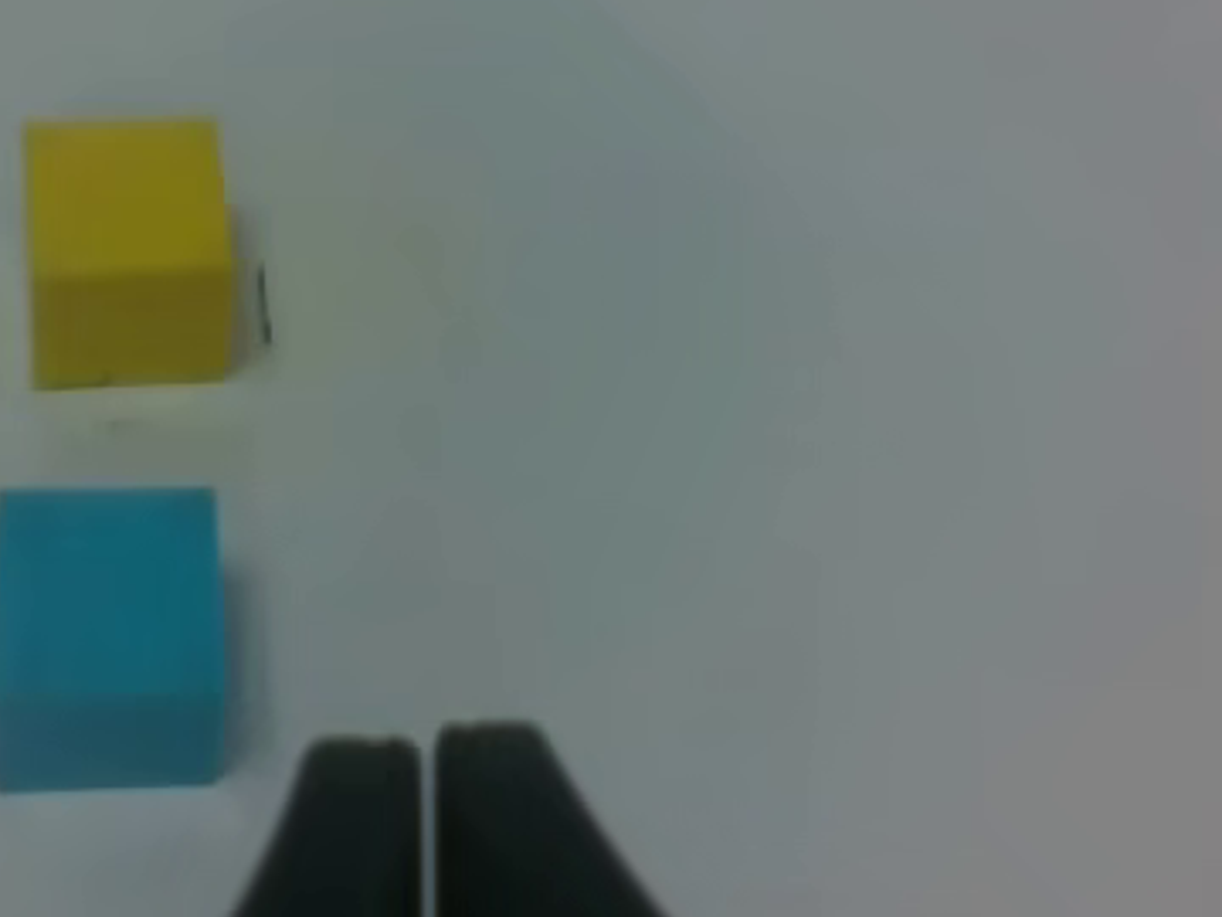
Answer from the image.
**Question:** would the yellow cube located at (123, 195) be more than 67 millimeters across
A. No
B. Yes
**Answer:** A

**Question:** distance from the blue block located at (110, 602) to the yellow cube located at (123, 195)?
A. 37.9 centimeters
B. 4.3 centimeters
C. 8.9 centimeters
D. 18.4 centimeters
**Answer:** C

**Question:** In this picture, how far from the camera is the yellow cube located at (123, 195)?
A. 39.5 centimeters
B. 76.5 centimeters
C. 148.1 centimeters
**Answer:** A

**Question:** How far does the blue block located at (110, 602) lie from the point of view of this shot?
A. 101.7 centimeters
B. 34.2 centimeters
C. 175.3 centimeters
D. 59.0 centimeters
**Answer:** B

